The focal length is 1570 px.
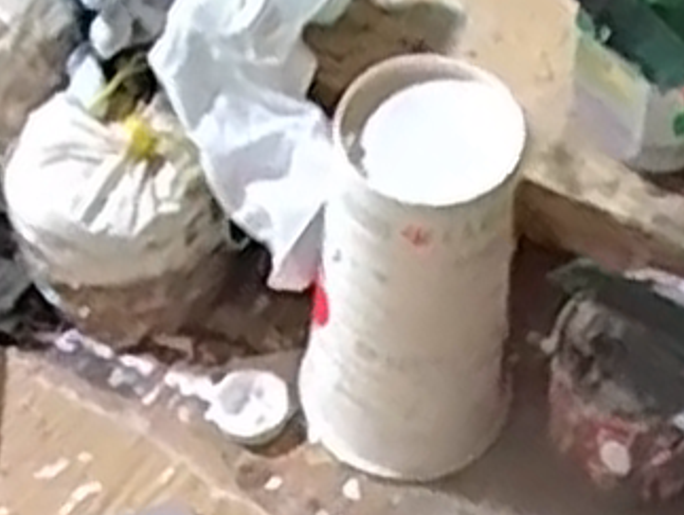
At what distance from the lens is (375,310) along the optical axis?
54.4 centimetres

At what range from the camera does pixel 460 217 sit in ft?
1.662

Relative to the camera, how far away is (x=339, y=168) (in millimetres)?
516

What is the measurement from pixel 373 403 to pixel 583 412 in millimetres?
81

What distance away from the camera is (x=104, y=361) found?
0.677 metres

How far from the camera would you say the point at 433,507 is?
0.624 metres

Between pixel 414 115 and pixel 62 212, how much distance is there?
16.3cm

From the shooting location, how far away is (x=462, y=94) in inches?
20.30

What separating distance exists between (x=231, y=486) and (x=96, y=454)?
0.060m

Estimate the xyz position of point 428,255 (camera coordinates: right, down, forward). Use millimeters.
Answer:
(28, -1, 516)

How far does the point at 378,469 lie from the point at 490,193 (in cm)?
17.6

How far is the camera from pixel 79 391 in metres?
0.668

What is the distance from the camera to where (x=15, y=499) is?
0.635 meters

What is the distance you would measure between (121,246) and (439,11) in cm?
17.9

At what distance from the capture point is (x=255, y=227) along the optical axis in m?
0.587

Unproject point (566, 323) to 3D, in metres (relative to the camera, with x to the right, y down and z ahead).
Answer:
(0.083, 0.024, 0.582)

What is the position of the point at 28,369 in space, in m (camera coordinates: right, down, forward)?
(-0.135, 0.048, 0.677)
